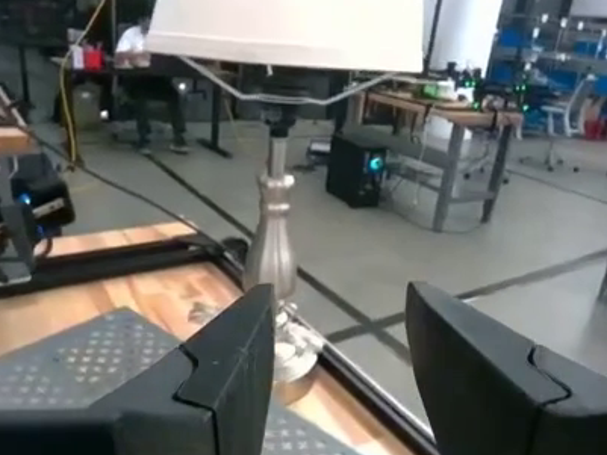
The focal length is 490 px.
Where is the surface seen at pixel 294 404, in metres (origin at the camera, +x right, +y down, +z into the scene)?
(-0.010, 0.198, 0.552)

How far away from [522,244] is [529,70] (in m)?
2.32

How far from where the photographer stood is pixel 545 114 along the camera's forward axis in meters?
5.12

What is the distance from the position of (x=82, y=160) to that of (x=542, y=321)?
3531mm

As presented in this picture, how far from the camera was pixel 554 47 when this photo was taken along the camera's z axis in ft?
16.06

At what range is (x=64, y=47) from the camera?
13.750 feet

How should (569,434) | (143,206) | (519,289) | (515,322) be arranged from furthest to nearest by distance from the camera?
1. (143,206)
2. (519,289)
3. (515,322)
4. (569,434)

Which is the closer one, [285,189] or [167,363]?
[167,363]

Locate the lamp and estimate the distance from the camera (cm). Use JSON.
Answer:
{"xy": [276, 245], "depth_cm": 52.7}

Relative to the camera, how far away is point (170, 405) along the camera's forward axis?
0.06 metres

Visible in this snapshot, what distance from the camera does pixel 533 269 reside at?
294.3 cm

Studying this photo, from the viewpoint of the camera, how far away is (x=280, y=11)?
0.41m

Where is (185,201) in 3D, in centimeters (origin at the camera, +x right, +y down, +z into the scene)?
(-81.2, -17.7, 340.7)

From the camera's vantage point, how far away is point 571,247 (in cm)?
334.8

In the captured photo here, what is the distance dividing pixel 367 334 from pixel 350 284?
453 mm

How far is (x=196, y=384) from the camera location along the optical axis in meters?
0.07

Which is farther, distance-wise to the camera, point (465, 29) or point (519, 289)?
point (465, 29)

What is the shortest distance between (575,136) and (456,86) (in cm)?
231.4
